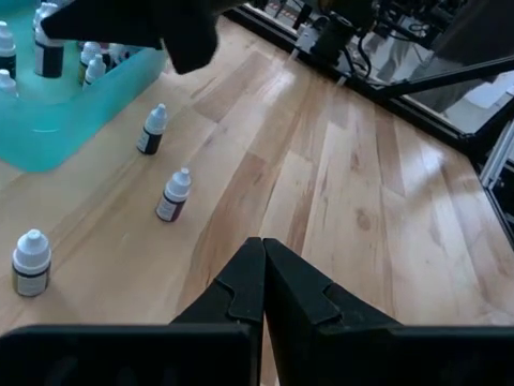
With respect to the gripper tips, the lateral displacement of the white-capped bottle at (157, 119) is 7.8 cm to the left.
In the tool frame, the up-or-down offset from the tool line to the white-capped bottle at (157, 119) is 1.5 cm up.
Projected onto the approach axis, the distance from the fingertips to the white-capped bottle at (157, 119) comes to 21.1 cm.
